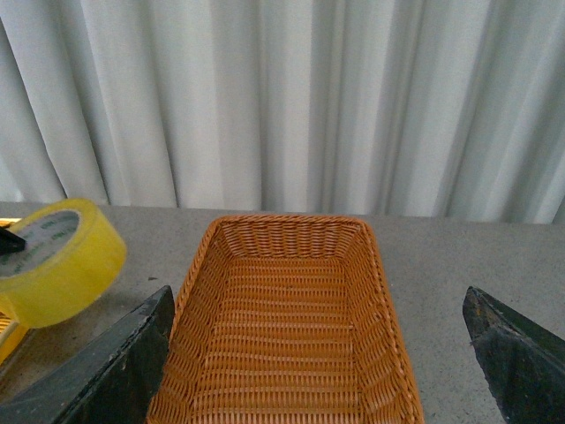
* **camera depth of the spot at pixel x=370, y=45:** 56 centimetres.
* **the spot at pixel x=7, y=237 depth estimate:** 36 centimetres.
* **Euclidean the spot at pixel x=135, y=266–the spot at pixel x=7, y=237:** 21 centimetres.
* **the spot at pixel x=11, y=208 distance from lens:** 70 centimetres.
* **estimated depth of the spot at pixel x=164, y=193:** 70 centimetres.
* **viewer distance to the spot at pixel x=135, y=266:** 55 centimetres.
